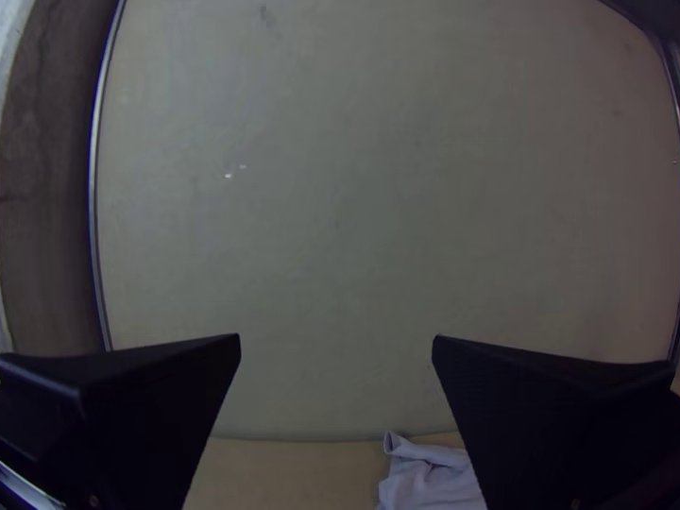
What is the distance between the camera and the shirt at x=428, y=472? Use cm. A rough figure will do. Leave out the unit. 41
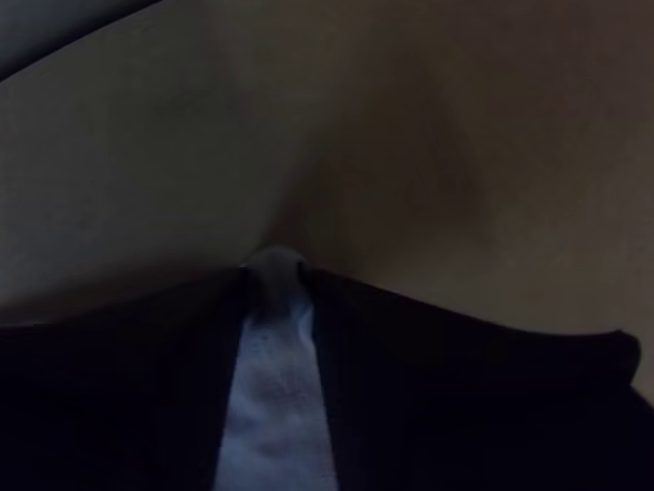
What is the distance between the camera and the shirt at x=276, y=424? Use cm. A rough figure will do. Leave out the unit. 11
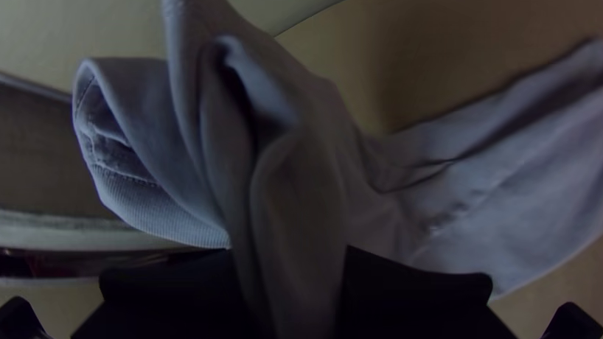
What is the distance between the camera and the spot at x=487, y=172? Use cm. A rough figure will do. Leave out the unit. 19
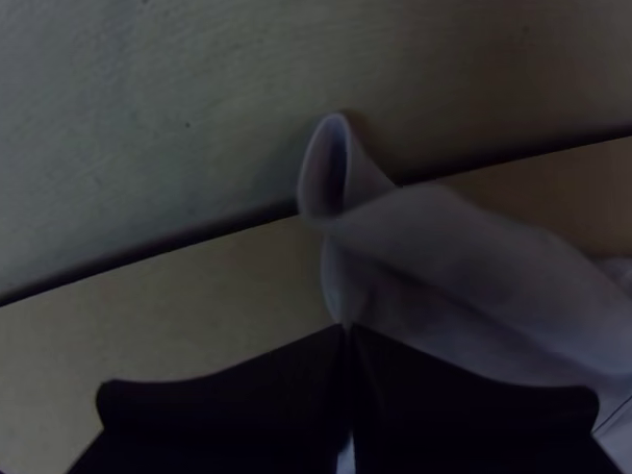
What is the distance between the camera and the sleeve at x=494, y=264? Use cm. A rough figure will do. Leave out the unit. 13
